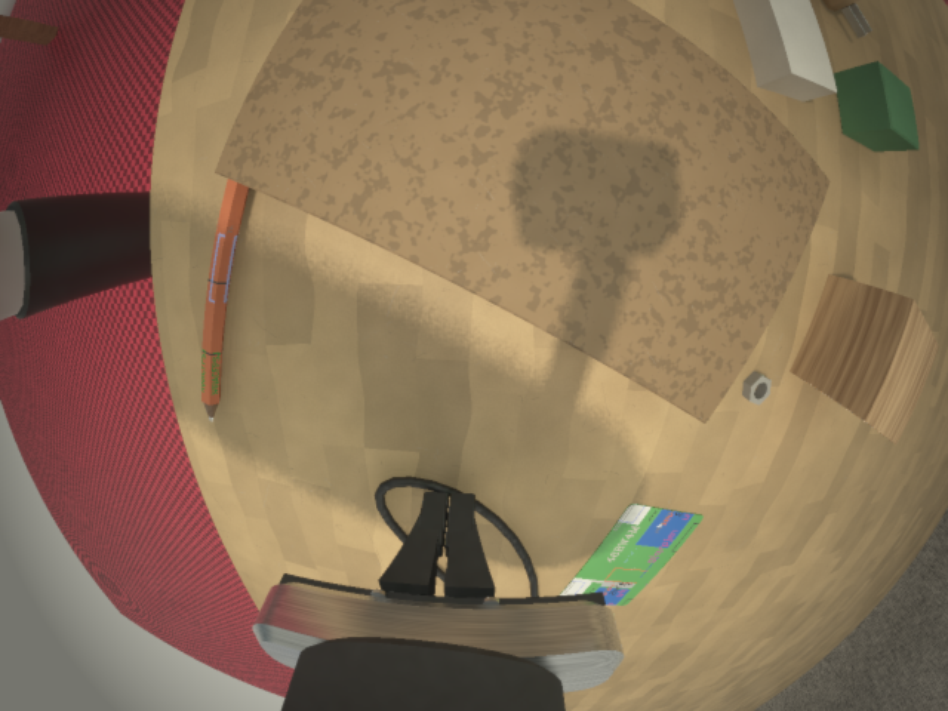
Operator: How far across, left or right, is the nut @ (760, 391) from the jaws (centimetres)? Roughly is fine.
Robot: right 14 cm
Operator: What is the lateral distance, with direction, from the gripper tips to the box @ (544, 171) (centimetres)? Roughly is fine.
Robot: right 3 cm
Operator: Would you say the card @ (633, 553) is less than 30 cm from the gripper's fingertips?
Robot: yep
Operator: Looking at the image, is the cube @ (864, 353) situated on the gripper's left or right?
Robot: right
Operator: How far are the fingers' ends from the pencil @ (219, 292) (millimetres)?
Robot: approx. 130 mm
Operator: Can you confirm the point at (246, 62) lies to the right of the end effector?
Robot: nope
